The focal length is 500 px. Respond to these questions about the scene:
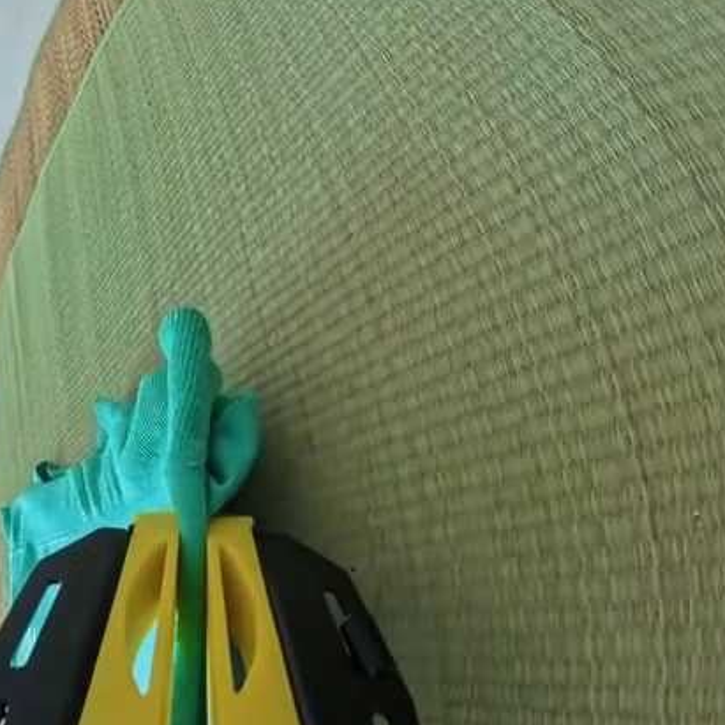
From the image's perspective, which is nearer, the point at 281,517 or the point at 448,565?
the point at 448,565

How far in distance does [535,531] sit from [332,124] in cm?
20.2

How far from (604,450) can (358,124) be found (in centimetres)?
17.2

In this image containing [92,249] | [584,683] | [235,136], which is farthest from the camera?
[92,249]

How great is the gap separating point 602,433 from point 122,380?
356mm

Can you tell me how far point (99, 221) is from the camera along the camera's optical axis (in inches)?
17.33

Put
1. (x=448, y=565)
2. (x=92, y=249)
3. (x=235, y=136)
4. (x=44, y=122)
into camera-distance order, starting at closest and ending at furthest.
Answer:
(x=448, y=565) < (x=235, y=136) < (x=92, y=249) < (x=44, y=122)

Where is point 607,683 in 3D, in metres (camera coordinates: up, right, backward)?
(-0.091, 0.087, -0.133)

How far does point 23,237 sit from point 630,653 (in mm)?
826

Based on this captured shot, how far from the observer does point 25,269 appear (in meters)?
0.62

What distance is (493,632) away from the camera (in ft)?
0.53

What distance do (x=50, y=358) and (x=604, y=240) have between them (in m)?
0.59

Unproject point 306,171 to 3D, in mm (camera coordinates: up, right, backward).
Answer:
(98, -23, -255)

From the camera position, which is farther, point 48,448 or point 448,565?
point 48,448

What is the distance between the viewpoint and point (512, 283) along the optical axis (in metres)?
0.18

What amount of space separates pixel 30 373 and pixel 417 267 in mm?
618

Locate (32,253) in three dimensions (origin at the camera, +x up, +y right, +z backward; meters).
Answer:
(0.183, -0.438, -0.602)

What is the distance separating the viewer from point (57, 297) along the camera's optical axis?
515 mm

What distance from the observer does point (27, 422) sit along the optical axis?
23.64 inches

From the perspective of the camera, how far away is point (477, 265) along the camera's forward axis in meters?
0.19

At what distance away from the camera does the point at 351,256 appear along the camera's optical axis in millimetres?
230

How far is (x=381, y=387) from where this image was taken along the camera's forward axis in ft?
0.69

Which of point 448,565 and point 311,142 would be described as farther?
point 311,142
